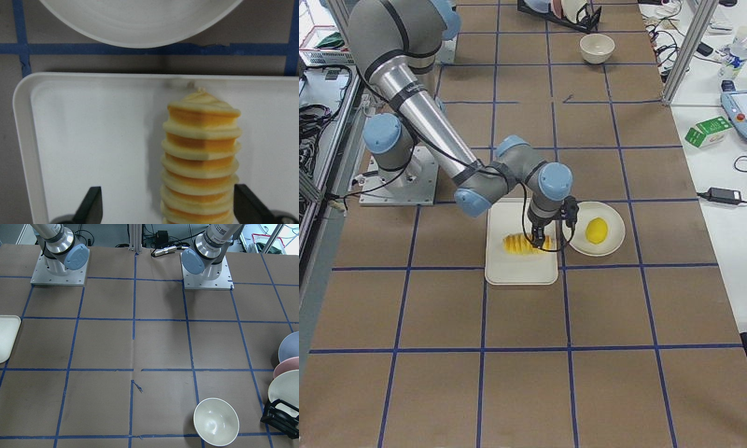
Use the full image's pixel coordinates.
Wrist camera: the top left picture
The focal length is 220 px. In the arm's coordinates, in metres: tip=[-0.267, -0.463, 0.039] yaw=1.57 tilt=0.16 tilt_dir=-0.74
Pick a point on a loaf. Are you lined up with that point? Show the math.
Loaf: at (201, 158)
Going straight down, the gripper lands at: (166, 185)
Gap right in the image ≈ 0.025 m
Gap up in the image ≈ 0.024 m
Image right, in the arm's axes = (cos(yaw), sin(yaw)) = (cos(1.57), sin(1.57)) = (0.001, 1.000)
Image up, in the arm's axes = (-sin(yaw), cos(yaw)) = (-1.000, 0.001)
Move = gap right × image right + gap up × image up = 0.025 × (0.001, 1.000) + 0.024 × (-1.000, 0.001) = (-0.024, 0.025) m
Goal = tip + move = (-0.267, -0.463) + (-0.024, 0.025) = (-0.291, -0.438) m
Distance to move = √((-0.024)² + 0.025²) = 0.035 m
Lined up (within 0.02 m)? 0.035 ≥ 0.02, so no
